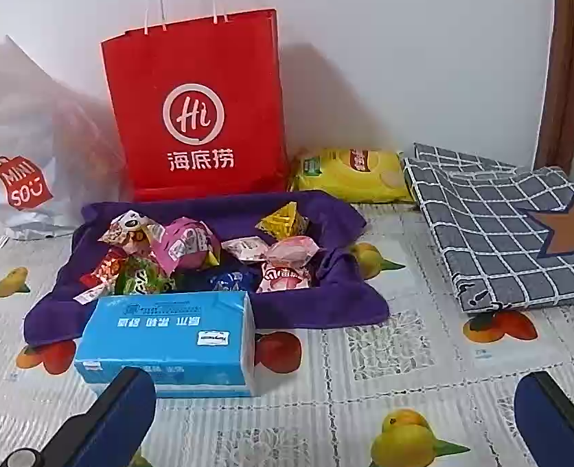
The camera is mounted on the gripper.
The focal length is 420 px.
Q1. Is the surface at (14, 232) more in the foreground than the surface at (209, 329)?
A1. No

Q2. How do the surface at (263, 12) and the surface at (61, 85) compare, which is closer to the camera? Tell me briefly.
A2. the surface at (263, 12)

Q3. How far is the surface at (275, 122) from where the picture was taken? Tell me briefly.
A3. Its depth is about 52.8 cm.

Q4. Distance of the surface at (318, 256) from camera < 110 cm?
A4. Yes

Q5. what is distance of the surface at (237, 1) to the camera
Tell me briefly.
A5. Roughly 56.2 cm.

